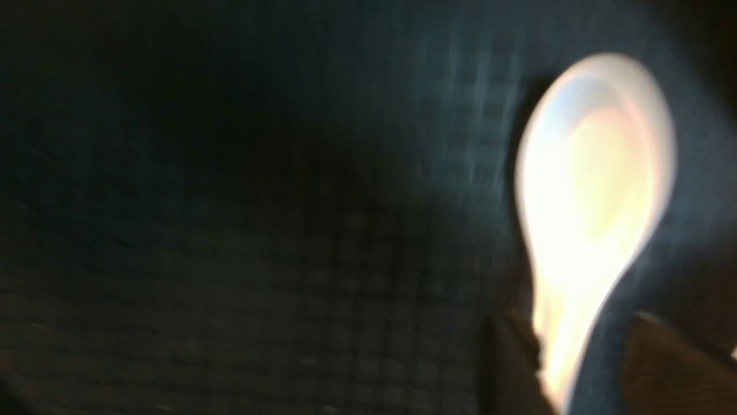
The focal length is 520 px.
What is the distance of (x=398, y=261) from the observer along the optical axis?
7.06 inches

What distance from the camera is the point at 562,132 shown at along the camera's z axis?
6.77 inches

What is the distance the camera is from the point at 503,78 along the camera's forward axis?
0.172 metres

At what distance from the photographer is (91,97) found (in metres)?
0.178

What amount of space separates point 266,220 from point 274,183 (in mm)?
13

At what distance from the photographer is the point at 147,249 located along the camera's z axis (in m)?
0.183

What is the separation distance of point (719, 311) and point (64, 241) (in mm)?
228

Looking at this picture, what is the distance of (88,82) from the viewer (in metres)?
0.177

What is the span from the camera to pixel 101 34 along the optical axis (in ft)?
0.577

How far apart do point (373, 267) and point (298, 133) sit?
52 millimetres

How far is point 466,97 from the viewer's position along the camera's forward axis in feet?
0.567

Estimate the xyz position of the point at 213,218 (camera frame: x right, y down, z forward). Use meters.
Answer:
(-0.057, 0.001, 0.181)

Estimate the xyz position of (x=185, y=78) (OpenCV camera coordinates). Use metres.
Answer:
(-0.065, -0.047, 0.176)

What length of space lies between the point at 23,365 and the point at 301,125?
0.135 m

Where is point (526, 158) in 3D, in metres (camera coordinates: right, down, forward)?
(0.049, -0.020, 0.174)

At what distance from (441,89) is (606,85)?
5.3 centimetres

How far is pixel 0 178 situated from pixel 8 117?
0.85 inches

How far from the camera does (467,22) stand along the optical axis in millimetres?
171
